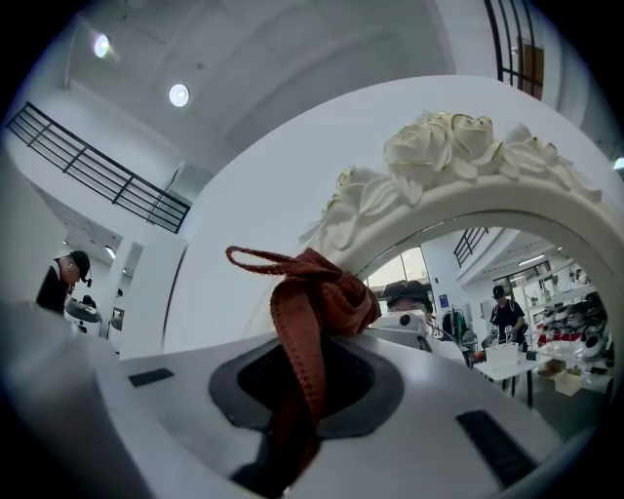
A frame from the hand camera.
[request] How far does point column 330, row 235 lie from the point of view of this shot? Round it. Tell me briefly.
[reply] The depth of point column 330, row 235 is 11 cm.
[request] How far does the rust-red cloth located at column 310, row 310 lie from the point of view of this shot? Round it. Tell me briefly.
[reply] The depth of the rust-red cloth located at column 310, row 310 is 8 cm.
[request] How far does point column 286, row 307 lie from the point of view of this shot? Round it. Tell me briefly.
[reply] The depth of point column 286, row 307 is 8 cm.
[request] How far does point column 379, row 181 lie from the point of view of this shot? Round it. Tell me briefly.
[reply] The depth of point column 379, row 181 is 10 cm.
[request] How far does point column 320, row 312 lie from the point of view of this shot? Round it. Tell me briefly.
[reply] The depth of point column 320, row 312 is 9 cm.
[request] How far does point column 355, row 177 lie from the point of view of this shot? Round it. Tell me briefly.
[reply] The depth of point column 355, row 177 is 10 cm.
